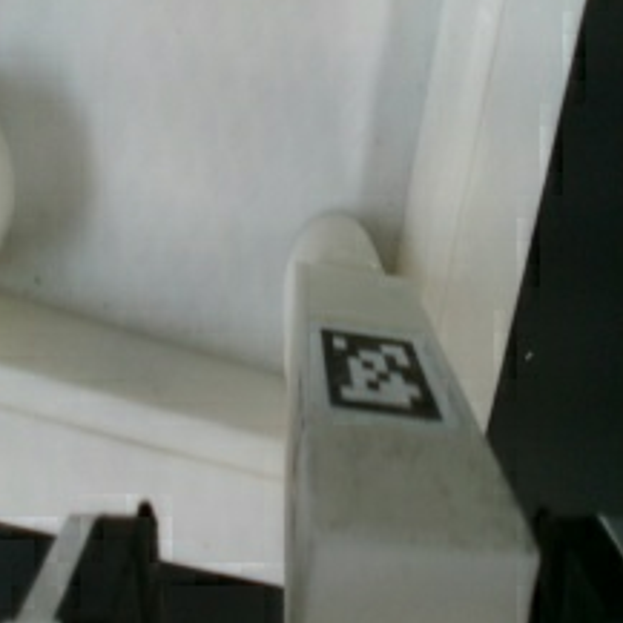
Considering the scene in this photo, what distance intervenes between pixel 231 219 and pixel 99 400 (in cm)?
4.8

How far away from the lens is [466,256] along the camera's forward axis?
0.126m

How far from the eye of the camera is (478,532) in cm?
6.3

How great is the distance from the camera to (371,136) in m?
0.143

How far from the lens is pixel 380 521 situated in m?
0.062

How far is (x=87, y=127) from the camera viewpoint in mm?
134

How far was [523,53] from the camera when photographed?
0.115 metres

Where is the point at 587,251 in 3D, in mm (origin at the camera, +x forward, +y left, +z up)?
(160, -97, 12)

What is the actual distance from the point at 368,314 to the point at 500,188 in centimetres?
4.6

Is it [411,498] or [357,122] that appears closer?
[411,498]

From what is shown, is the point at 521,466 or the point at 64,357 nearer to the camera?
the point at 64,357

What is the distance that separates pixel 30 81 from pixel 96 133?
1.9cm

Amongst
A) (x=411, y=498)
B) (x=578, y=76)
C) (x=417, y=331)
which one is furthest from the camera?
(x=578, y=76)

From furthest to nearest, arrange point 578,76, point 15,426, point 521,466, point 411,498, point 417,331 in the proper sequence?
point 521,466, point 578,76, point 15,426, point 417,331, point 411,498

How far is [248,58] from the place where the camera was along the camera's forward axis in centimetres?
13.5

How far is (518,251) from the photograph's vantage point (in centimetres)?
12.6

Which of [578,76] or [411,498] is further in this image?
[578,76]

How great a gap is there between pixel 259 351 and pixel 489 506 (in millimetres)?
98

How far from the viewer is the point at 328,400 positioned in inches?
3.11

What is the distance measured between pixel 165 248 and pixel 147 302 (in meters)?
0.012

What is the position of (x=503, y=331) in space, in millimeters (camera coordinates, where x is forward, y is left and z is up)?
(131, -56, -3)

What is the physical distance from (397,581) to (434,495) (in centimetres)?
1.0

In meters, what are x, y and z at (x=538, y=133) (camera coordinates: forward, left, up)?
(0.120, -0.060, 0.026)
